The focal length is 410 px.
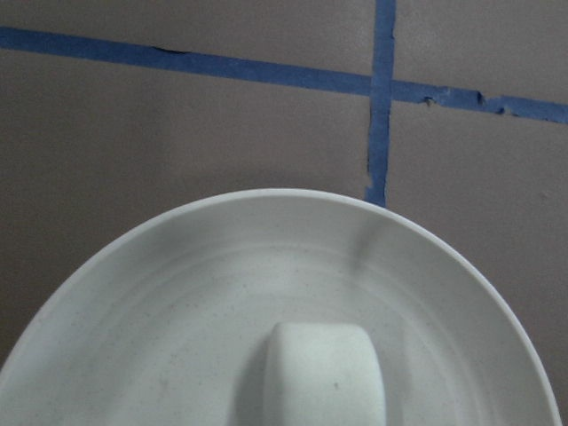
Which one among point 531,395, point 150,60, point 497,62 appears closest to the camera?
point 531,395

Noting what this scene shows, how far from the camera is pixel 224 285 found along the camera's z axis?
0.165m

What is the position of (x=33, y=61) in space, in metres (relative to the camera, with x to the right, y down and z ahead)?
(-0.108, -0.066, 0.177)

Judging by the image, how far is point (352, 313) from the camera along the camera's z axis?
17.1cm

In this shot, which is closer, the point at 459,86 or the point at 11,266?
the point at 11,266

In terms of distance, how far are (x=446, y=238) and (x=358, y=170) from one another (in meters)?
0.050

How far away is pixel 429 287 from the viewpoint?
0.166 m

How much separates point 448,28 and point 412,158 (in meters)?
0.070

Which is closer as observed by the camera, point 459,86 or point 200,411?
point 200,411

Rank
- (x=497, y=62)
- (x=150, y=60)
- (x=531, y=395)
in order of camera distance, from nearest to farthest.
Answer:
(x=531, y=395) → (x=150, y=60) → (x=497, y=62)

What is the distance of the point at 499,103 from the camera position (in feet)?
0.651

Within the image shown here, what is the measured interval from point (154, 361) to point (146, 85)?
0.380ft

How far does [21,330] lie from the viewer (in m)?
0.161

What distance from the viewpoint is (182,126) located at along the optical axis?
0.180 meters

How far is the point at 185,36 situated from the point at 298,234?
103 millimetres

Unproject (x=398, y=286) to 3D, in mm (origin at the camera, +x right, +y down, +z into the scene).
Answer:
(47, 29, 169)

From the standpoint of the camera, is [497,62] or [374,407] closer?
[374,407]

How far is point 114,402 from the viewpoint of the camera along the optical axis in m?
0.153

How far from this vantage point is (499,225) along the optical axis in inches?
7.47

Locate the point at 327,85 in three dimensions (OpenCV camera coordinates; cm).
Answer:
(2.0, -6.0, 19.0)

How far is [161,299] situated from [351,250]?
0.077 metres

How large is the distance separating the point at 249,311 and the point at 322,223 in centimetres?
4.6

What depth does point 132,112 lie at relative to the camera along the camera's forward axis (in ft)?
0.585
